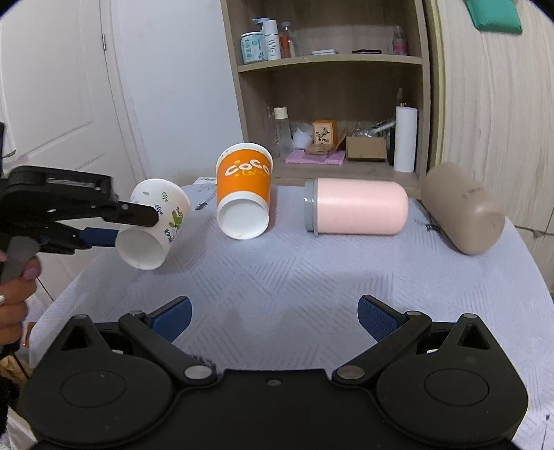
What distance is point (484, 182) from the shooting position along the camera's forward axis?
0.442 metres

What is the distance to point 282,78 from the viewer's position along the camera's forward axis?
783 millimetres

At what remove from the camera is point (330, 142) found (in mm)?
778

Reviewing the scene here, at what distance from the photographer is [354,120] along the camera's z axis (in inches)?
31.30

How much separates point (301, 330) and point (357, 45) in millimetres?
864

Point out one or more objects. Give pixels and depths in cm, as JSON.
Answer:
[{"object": "white roll", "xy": [405, 138], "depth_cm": 57.9}, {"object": "orange cup", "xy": [244, 194], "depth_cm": 28.0}, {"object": "pink tumbler", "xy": [357, 207], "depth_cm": 26.1}, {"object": "beige tumbler", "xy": [462, 207], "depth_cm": 21.3}, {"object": "table", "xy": [311, 287], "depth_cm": 23.6}, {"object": "white paper cup", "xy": [144, 247], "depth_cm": 21.1}]

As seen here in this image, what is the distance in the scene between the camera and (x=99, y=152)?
1.028 metres

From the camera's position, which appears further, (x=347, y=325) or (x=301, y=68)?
(x=301, y=68)

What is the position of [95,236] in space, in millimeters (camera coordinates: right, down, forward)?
(-175, -4, 210)

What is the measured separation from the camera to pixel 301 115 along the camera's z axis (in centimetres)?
85.2

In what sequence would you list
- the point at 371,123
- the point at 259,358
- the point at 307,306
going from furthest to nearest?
the point at 371,123
the point at 307,306
the point at 259,358

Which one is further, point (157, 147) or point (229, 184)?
point (157, 147)

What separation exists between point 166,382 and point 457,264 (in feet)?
0.934

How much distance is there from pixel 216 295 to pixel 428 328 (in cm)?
20.0

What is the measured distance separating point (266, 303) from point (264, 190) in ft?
0.464

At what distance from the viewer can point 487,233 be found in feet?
0.677

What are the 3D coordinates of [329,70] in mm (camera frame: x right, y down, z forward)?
(189, -574, 718)

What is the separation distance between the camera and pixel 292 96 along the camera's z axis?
816mm
